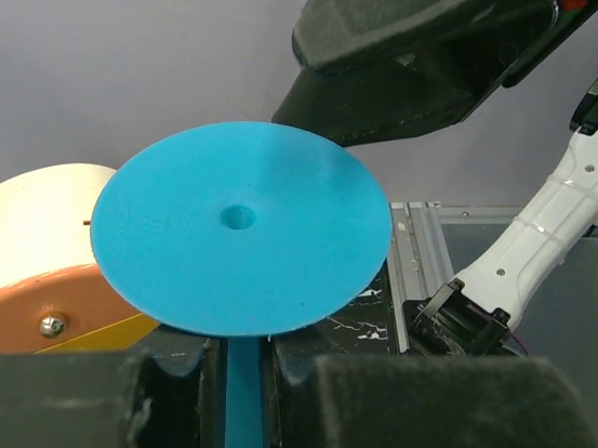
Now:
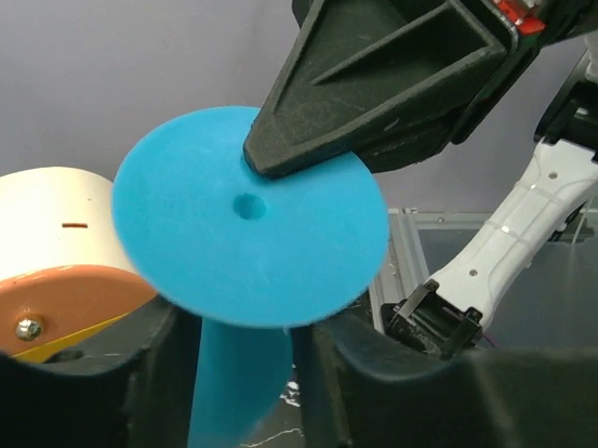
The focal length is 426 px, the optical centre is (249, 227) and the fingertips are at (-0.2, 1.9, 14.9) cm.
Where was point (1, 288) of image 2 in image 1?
[25, 286]
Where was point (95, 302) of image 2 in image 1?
[116, 300]
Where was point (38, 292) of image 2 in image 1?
[60, 290]
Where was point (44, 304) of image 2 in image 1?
[66, 302]
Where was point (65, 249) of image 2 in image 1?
[85, 247]
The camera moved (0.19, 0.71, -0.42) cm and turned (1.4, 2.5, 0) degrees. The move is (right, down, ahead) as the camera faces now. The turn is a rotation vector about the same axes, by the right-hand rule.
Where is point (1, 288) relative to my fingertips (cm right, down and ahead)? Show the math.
In image 1: (25, 286)
Lens distortion: small
With the camera's turn undone = (25, 286) rotated by (-1.4, -2.5, 0) degrees = (0, 298)
Disparity in y = 298 - 288 = 10 px
Pixels from centre = 298 - 227 = 71 px
Depth = (focal length * move down - pixels from centre * move ahead) / disparity = (426 * 0.71 - 71 * (-0.42)) / 10 = (302.46 - (-29.82)) / 10 = 332.28 / 10 = 33.2 cm
Right of the camera ≈ -19.6 cm
Down from the camera ≈ 4.8 cm
From the fingertips = (right, down, depth) - fingertips = (-19.6, 4.8, 33.2) - (-0.2, 1.9, 14.9) = (-19.4, 2.9, 18.3) cm
Would closing now pinch that exact spot? no
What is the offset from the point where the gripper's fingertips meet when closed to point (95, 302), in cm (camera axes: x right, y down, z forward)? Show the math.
In image 1: (116, 300)
Lens distortion: small, but the shift is too small to rely on once the turn is undone
Depth ≈ 37.1 cm
Right of the camera = (x - centre x) * depth / focal length = (95 - 249) * 37.1 / 426 = -13.4 cm
Down from the camera = (y - centre y) * depth / focal length = (302 - 227) * 37.1 / 426 = 6.5 cm
From the fingertips = (right, down, depth) - fingertips = (-13.4, 6.5, 37.1) - (-0.2, 1.9, 14.9) = (-13.2, 4.6, 22.2) cm
Would closing now pinch that exact spot? no
